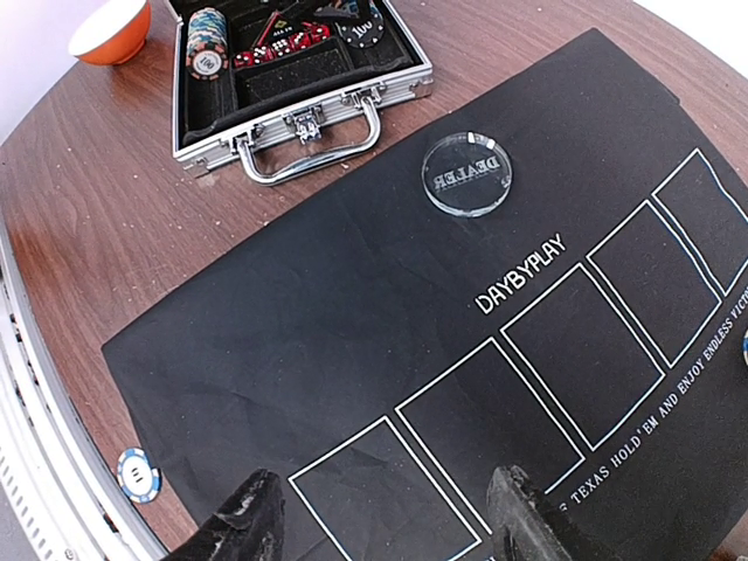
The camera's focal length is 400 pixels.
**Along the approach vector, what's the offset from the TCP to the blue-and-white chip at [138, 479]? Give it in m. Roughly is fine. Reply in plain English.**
Only counting the approach direction, the blue-and-white chip at [138, 479] is forward of the fingertip plane by 0.08 m.

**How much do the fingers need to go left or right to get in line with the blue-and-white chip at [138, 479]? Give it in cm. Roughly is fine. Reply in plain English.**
The side-to-side move that centers the gripper on the blue-and-white chip at [138, 479] is 17 cm left.

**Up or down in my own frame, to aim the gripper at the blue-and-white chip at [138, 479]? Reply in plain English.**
For pointing at the blue-and-white chip at [138, 479], the required vertical shift in the end effector's frame is down.

